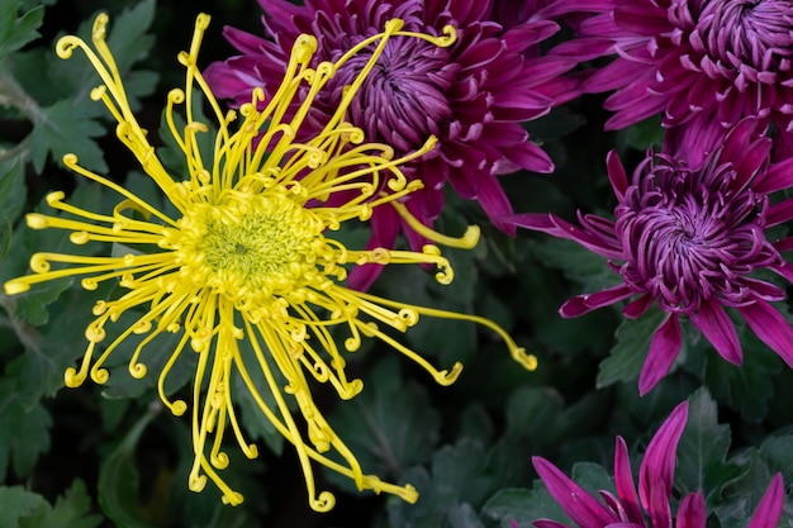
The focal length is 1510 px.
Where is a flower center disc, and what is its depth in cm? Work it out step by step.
Location: (252, 246)
Edges: (183, 248), (323, 243)
Size in pixels = √((323 − 183)² + (248 − 243)²) = 140 px
True size ≈ 3.6 cm
Distance from the camera = focal length × true size ÷ size in pixels = 1510 × 3.6 ÷ 140 = 38.8 cm
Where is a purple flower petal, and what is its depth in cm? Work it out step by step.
Location: (660, 353)
Edges: (642, 395), (677, 315)
Size in pixels = √((677 − 642)² + (395 − 315)²) = 87 px
True size ≈ 2.3 cm
Distance from the camera = focal length × true size ÷ size in pixels = 1510 × 2.3 ÷ 87 = 39.9 cm
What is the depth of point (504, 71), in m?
0.40
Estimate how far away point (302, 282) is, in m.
0.39
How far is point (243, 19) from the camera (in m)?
0.53
